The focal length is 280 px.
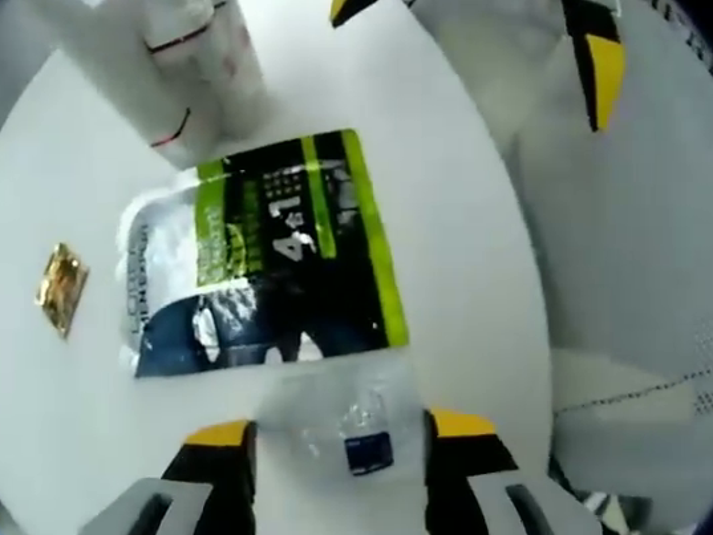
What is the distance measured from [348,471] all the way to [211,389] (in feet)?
0.26

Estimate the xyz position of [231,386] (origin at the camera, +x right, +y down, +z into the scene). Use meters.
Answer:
(-0.060, 0.057, 0.118)

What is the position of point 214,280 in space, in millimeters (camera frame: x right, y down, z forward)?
(-70, 6, 127)

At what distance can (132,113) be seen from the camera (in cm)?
8.5

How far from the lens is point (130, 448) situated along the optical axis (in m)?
0.10

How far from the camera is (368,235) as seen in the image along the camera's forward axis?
0.448 ft

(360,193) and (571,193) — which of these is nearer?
(360,193)

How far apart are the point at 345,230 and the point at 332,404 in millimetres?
83

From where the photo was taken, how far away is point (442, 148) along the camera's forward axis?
153 mm

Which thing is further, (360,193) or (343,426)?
(360,193)

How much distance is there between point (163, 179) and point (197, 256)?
0.07 meters

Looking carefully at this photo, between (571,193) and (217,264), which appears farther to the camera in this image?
(571,193)

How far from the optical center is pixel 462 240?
139mm

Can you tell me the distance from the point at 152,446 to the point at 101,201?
175 millimetres

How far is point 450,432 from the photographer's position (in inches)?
2.89

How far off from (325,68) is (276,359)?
194 mm

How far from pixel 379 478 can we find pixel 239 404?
3.09 inches

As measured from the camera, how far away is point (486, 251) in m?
0.14

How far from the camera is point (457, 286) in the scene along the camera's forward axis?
0.438ft

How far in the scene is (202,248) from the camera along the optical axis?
131 mm

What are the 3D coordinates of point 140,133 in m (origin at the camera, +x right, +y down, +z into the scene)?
(-0.109, -0.072, 0.101)
